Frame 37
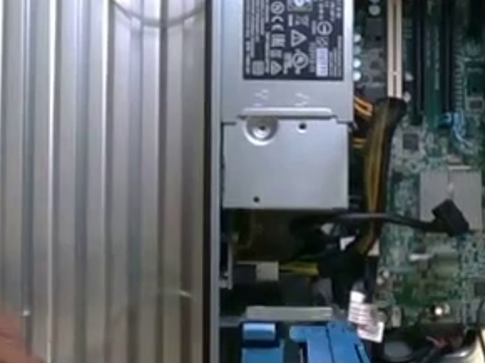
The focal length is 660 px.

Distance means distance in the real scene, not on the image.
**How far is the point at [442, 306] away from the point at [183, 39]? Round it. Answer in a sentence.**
The point at [183, 39] lies at a distance from the point at [442, 306] of about 0.28 m.

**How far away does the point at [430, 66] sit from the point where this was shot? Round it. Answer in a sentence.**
The range from the camera to the point at [430, 66] is 0.48 m.

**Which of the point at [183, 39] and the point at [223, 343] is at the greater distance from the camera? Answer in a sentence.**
From the camera's viewpoint, the farther of the point at [183, 39] and the point at [223, 343] is the point at [183, 39].

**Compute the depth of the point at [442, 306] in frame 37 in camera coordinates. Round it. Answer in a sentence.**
Seen from the camera, the point at [442, 306] in frame 37 lies at a depth of 0.46 m.

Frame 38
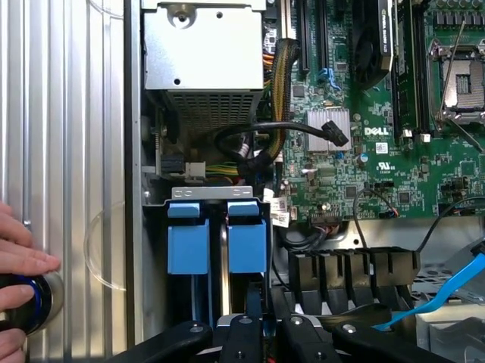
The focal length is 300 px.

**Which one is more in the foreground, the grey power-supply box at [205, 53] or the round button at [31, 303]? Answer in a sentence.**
Weighing the grey power-supply box at [205, 53] against the round button at [31, 303] for camera distance, the nearer is the grey power-supply box.

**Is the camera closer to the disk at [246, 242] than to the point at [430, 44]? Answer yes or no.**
Yes

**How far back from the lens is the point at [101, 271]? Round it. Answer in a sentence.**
In this image, the depth of the point at [101, 271] is roughly 0.32 m.

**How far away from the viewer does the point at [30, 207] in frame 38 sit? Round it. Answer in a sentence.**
Judging by eye, the point at [30, 207] in frame 38 is 0.31 m from the camera.

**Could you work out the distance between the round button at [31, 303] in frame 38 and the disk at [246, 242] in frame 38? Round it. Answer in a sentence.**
The real-world distance between the round button at [31, 303] in frame 38 and the disk at [246, 242] in frame 38 is approximately 0.24 m.

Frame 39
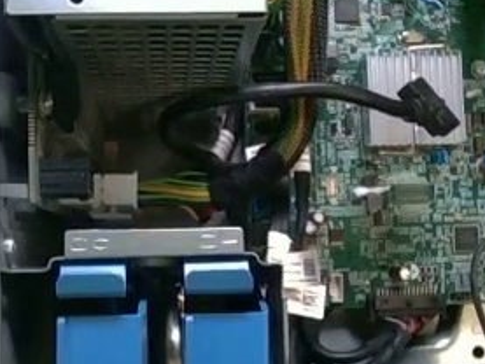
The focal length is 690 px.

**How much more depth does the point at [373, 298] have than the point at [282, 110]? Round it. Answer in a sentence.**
Relative to the camera, the point at [373, 298] is deeper than the point at [282, 110] by 0.06 m.

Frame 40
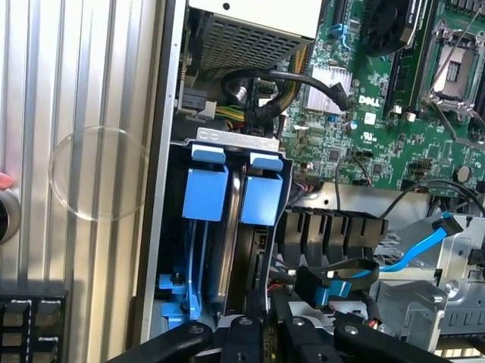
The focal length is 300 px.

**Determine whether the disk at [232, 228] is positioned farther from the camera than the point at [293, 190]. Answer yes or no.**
No

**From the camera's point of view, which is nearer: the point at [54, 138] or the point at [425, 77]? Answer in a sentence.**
Of the point at [54, 138] and the point at [425, 77], the camera is closer to the point at [54, 138].

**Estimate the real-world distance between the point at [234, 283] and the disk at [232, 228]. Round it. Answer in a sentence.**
A straight line from the point at [234, 283] to the disk at [232, 228] would be 0.03 m long.

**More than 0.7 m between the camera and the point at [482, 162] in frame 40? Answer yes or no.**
No

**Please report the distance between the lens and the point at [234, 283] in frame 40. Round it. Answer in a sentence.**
The point at [234, 283] in frame 40 appears at a camera distance of 0.18 m.

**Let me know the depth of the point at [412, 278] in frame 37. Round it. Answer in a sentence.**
In camera coordinates, the point at [412, 278] in frame 37 has a depth of 0.47 m.

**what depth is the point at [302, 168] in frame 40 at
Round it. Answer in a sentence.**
The camera is separated from the point at [302, 168] in frame 40 by 0.32 m.

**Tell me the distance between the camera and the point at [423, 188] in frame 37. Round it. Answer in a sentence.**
The point at [423, 188] in frame 37 is at a depth of 0.46 m.

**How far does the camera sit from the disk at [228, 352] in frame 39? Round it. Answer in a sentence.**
The disk at [228, 352] in frame 39 has a depth from the camera of 0.17 m.

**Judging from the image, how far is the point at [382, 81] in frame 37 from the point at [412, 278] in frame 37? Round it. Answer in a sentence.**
A string stretched from the point at [382, 81] in frame 37 to the point at [412, 278] in frame 37 would measure 0.15 m.

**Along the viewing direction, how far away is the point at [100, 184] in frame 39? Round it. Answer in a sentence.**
Along the camera's viewing axis, the point at [100, 184] in frame 39 is 0.22 m out.

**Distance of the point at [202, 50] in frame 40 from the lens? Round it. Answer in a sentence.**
The range from the camera to the point at [202, 50] in frame 40 is 0.19 m.

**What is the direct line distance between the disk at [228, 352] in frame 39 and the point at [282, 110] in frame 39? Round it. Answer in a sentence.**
The real-world distance between the disk at [228, 352] in frame 39 and the point at [282, 110] in frame 39 is approximately 0.11 m.

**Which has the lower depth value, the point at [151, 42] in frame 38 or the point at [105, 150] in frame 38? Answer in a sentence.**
Looking at the point at [151, 42] in frame 38 and the point at [105, 150] in frame 38, the camera sits closer to the point at [151, 42] in frame 38.

